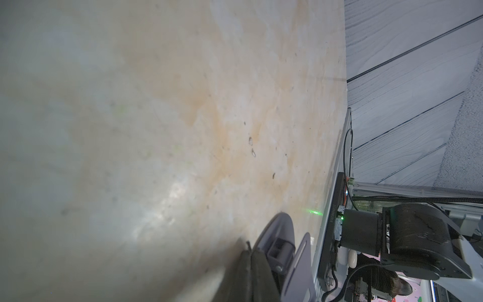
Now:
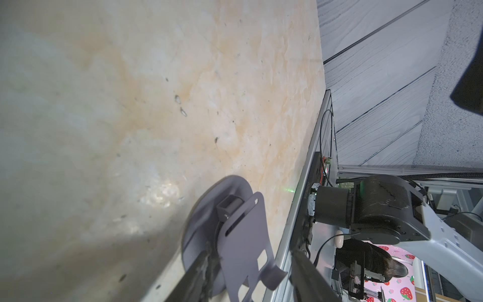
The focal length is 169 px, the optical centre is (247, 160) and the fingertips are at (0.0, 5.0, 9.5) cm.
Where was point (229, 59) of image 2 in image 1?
[286, 93]
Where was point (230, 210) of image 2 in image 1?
[282, 261]
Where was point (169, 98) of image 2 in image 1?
[245, 141]
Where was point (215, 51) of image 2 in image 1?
[277, 87]
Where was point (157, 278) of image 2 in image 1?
out of view
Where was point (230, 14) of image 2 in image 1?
[289, 49]
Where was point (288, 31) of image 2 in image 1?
[325, 57]
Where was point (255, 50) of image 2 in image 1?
[303, 81]
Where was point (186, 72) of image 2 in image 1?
[258, 113]
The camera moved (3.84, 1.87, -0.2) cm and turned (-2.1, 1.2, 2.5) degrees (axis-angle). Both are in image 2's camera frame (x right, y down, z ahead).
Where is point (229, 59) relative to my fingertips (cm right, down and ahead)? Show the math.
Same point in image 1: (286, 93)
Lens distortion: small
Without the rotation = (286, 93) rotated by (2.1, -1.2, -2.5) degrees = (280, 84)
Disparity in x = 280 − 229 = 51 px
Pixels from centre = 280 − 247 = 33 px
Depth = (focal length × move right − pixels from centre × move ahead) ÷ disparity = (169 × 3.84 − 33 × (-0.2)) ÷ 51 = (648.96 − (-6.6)) ÷ 51 = 655.56 ÷ 51 = 12.9 cm
Right of the camera ≈ -1.3 cm
Down from the camera ≈ -7.2 cm
Offset = (right, down, depth) − fingertips = (-1.3, -7.2, 12.9) − (0.0, 5.0, 9.5) = (-1.3, -12.2, 3.4) cm
If I closed now, would that point be between the fingertips? no
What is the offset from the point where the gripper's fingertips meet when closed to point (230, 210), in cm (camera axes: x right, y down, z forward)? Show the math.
Same point in image 1: (282, 261)
Lens distortion: small
Without the rotation = (282, 261) rotated by (2.1, -1.2, -2.5) degrees = (282, 251)
Disparity in x = 282 − 230 = 52 px
Pixels from centre = 282 − 247 = 35 px
Depth = (focal length × move right − pixels from centre × move ahead) ÷ disparity = (169 × 3.84 − 35 × (-0.2)) ÷ 52 = (648.96 − (-7)) ÷ 52 = 655.96 ÷ 52 = 12.6 cm
Right of the camera ≈ -1.3 cm
Down from the camera ≈ 3.5 cm
Offset = (right, down, depth) − fingertips = (-1.3, 3.5, 12.6) − (0.0, 5.0, 9.5) = (-1.3, -1.5, 3.1) cm
If I closed now, would that point be between the fingertips? no
